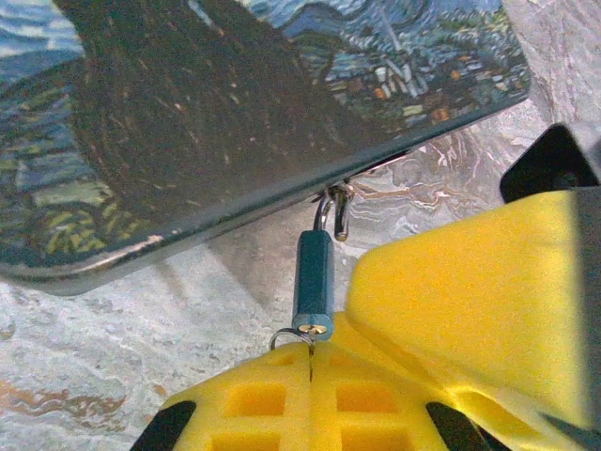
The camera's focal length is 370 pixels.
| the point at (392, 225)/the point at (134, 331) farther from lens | The point at (392, 225). |
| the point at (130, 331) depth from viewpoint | 0.12 meters. |
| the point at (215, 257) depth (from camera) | 0.14 meters. |
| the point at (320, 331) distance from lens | 0.10 meters. |
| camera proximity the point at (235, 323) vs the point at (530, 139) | The point at (235, 323). |
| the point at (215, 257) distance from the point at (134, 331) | 0.04 meters. |
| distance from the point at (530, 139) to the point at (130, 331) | 0.30 meters. |
